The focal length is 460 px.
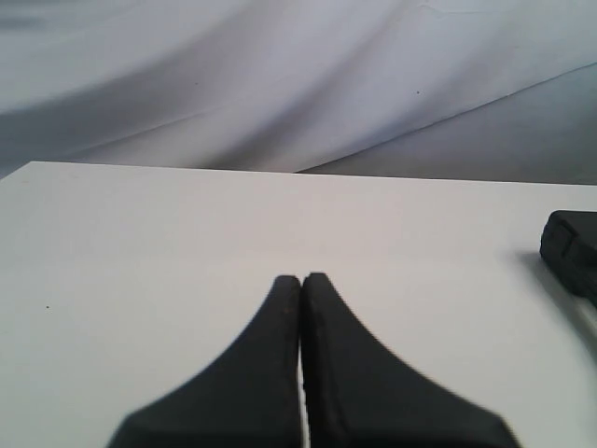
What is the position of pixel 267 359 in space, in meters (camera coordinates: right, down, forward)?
(-0.005, 0.026, 0.075)

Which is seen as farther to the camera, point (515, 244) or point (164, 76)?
point (164, 76)

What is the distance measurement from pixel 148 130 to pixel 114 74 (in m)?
0.12

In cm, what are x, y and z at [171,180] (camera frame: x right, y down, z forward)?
(-18.8, -3.4, 68.9)

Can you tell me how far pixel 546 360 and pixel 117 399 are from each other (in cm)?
33.1

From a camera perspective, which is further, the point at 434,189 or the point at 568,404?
the point at 434,189

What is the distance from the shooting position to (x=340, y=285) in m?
0.46

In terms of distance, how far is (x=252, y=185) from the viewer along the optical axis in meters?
0.68

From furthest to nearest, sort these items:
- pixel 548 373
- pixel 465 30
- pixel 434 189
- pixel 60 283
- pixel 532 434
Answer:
pixel 465 30 → pixel 434 189 → pixel 60 283 → pixel 548 373 → pixel 532 434

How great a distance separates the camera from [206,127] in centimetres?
94.0

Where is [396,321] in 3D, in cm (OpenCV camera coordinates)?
(8.9, 10.5, 41.1)

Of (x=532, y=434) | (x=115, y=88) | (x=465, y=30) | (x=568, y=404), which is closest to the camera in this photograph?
(x=532, y=434)

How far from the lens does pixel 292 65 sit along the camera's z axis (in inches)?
34.66

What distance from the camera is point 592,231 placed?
444 mm

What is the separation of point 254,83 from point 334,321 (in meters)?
0.85

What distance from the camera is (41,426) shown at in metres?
0.32

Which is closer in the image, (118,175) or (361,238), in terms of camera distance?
(361,238)

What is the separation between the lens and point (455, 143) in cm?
94.0

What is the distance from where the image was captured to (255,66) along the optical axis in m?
0.88

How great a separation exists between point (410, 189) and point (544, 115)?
42.9 centimetres

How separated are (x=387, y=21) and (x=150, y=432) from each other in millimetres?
885

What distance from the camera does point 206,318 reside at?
1.357 ft

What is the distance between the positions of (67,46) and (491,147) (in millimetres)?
859
